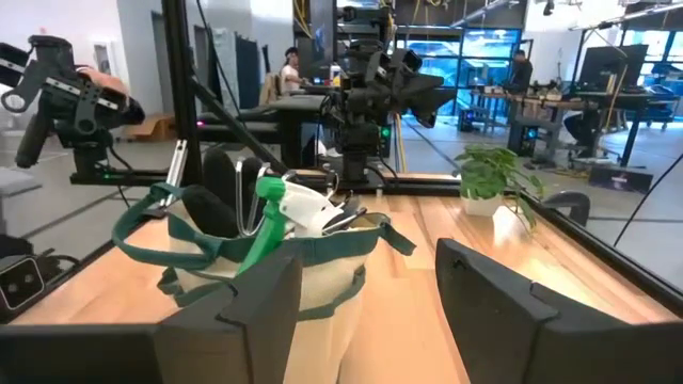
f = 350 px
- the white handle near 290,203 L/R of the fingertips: left
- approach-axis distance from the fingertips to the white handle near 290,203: 12.3 cm
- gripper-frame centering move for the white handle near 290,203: left by 4.3 cm; down by 3.3 cm
